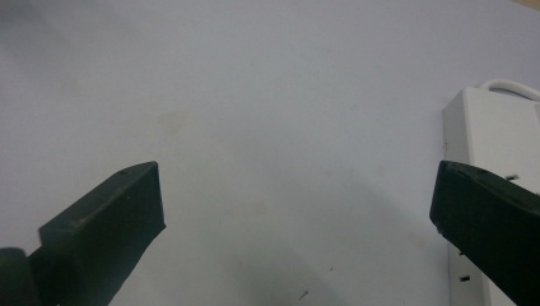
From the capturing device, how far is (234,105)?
201 mm

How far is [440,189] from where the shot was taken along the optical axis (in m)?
0.09

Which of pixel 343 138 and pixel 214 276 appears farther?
pixel 343 138

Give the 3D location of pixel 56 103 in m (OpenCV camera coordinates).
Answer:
(-0.150, -0.035, 0.194)

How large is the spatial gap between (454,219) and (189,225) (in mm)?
122

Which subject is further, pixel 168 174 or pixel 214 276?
pixel 168 174

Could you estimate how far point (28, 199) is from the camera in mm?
154

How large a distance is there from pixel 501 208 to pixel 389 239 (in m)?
0.09

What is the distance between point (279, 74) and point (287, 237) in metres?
0.13

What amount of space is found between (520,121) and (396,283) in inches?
5.13

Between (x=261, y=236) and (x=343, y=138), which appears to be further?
(x=343, y=138)

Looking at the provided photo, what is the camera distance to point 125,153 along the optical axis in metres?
0.17

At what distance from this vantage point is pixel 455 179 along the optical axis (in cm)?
8.1

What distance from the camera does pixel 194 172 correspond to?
0.554ft

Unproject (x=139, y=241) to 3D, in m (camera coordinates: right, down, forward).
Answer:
(-0.037, 0.025, 0.078)

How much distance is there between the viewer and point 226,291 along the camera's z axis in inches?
5.24

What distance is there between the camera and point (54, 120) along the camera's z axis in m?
0.19

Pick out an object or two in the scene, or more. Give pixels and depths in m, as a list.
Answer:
- strip (489, 128): 0.168 m
